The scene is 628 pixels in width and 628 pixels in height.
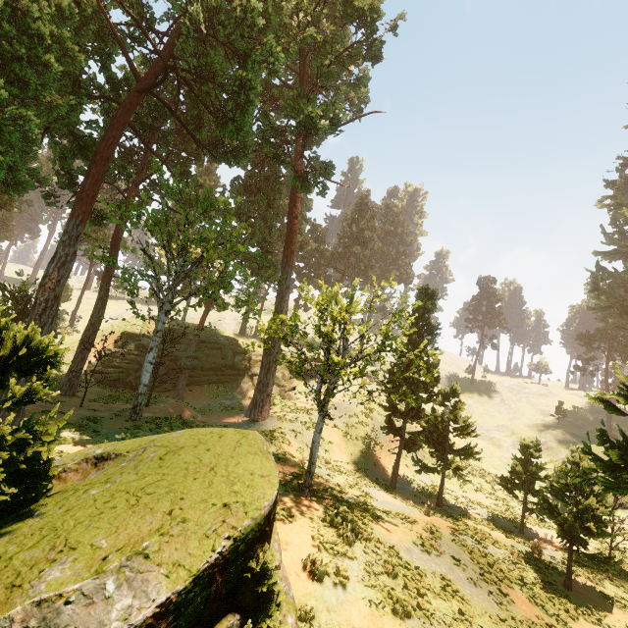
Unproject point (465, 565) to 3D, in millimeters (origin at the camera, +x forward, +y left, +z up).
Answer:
(13125, -6337, -10521)

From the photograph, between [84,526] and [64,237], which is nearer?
[84,526]

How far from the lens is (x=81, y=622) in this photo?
3.52m

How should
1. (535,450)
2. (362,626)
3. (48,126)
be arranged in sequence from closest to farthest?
(362,626)
(48,126)
(535,450)

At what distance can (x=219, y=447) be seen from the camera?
705cm

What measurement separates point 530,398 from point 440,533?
5990 centimetres

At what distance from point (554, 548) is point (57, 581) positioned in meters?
26.8

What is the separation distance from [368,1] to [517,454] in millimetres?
47004

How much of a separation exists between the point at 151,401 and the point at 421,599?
23241 millimetres

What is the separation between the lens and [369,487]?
20.9 meters

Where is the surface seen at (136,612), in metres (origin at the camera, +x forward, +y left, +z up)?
(3.77, 2.13, -3.59)

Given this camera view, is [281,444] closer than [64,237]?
No

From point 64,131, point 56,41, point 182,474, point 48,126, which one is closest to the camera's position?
point 182,474

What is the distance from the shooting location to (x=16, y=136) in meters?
14.2

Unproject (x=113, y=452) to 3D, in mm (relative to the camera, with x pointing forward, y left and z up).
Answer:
(7586, 4848, -3354)

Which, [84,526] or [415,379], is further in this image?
[415,379]

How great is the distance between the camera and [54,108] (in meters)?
15.2

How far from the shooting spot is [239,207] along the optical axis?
32.9 m

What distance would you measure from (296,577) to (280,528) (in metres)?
1.77

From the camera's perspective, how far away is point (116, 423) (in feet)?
60.6

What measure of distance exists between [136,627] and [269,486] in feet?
8.71

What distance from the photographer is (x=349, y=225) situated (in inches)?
2255

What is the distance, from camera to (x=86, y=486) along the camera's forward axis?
19.3 feet
